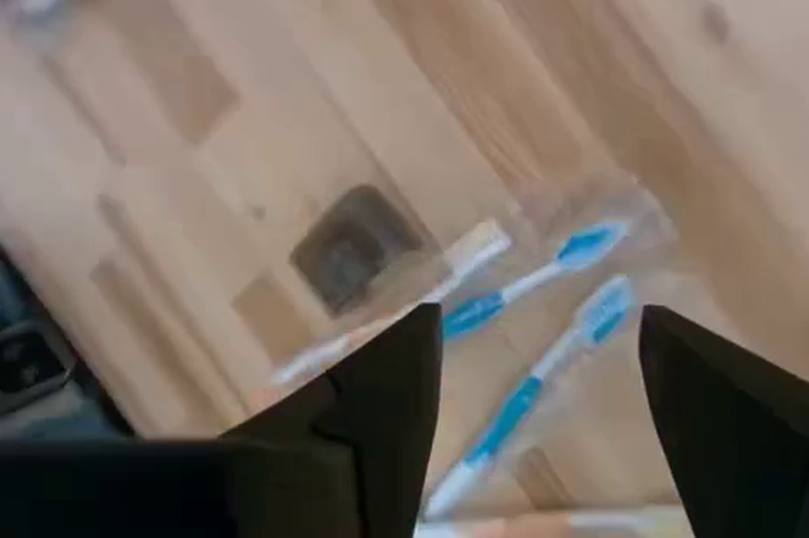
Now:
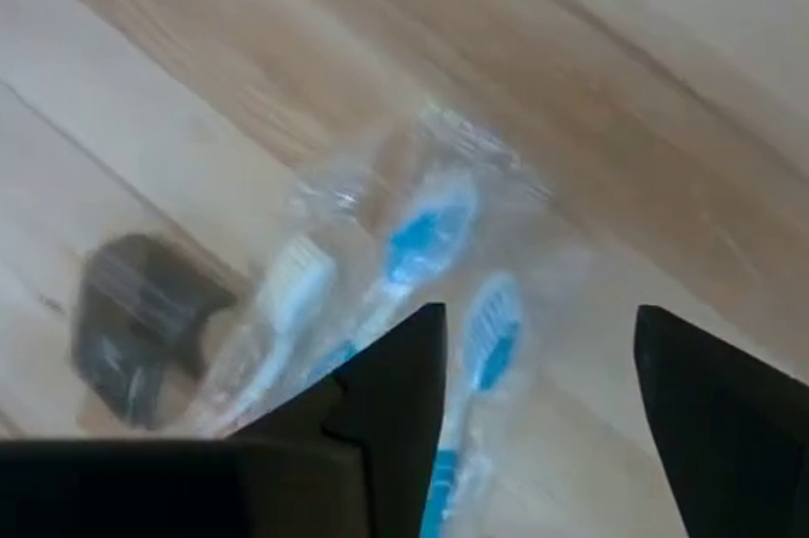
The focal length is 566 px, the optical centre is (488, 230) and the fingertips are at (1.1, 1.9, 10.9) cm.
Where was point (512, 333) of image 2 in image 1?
[624, 311]
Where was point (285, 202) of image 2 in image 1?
[490, 198]
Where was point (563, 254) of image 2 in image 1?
[660, 274]
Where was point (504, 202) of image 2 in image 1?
[642, 238]
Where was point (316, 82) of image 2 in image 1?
[543, 135]
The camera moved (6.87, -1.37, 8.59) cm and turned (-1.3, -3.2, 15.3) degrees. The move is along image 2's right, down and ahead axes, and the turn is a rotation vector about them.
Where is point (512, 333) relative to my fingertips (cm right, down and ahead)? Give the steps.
Same point in image 1: (624, 311)
Lens distortion: small
Corrected for the turn = (624, 311) rotated by (1.3, 3.2, -15.3) degrees = (672, 256)
Shift in x = 672 - 512 = 160 px
Pixels from centre = 672 - 488 = 184 px
Depth = (focal length * move right - pixels from centre * move ahead) / shift = (566 * 6.87 - 184 * 8.59) / 160 = (3888.42 - 1580.56) / 160 = 2307.86 / 160 = 14.4 cm
Right of the camera = (x - centre x) * depth / focal length = (512 - 488) * 14.4 / 566 = 0.6 cm
Down from the camera = (y - centre y) * depth / focal length = (333 - 230) * 14.4 / 566 = 2.6 cm
Offset = (right, down, depth) - fingertips = (0.6, 2.6, 14.4) - (1.1, 1.9, 10.9) = (-0.5, 0.7, 3.5) cm
Would closing now pinch that exact spot? no
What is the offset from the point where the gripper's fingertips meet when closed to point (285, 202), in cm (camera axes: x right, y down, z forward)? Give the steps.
Same point in image 1: (490, 198)
Lens distortion: small
Corrected for the turn = (490, 198) rotated by (1.3, 3.2, -15.3) degrees = (511, 182)
Shift in x = 511 - 285 = 226 px
Pixels from centre = 511 - 488 = 23 px
Depth = (focal length * move right - pixels from centre * move ahead) / shift = (566 * 6.87 - 23 * 8.59) / 226 = (3888.42 - 197.57) / 226 = 3690.85 / 226 = 16.3 cm
Right of the camera = (x - centre x) * depth / focal length = (285 - 488) * 16.3 / 566 = -5.8 cm
Down from the camera = (y - centre y) * depth / focal length = (202 - 230) * 16.3 / 566 = -0.8 cm
Offset = (right, down, depth) - fingertips = (-5.8, -0.8, 16.3) - (1.1, 1.9, 10.9) = (-6.9, -2.7, 5.4) cm
Would closing now pinch that exact spot? no
